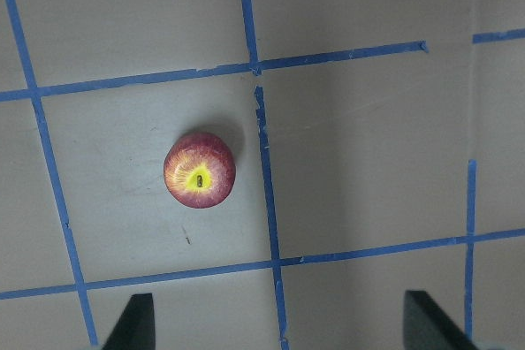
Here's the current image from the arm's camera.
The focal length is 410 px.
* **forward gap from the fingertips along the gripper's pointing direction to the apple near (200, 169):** 25cm.
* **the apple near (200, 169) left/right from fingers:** 6cm to the left.
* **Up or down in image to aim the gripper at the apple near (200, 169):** Up.
